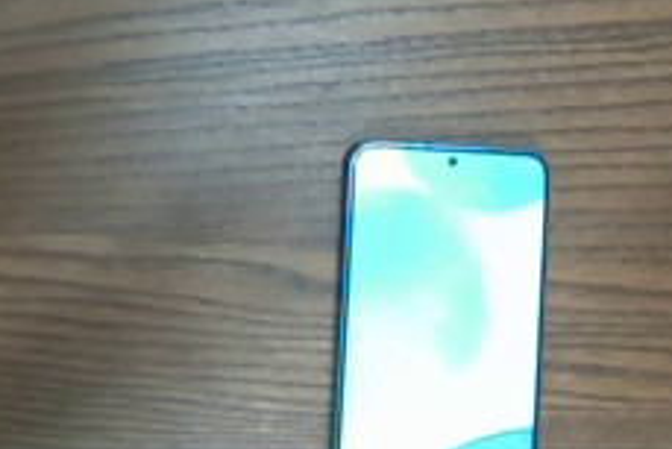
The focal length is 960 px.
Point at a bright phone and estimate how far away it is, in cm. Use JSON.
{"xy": [447, 206], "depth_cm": 34.4}
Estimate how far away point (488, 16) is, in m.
0.36
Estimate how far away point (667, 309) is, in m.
0.37
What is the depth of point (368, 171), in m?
0.34
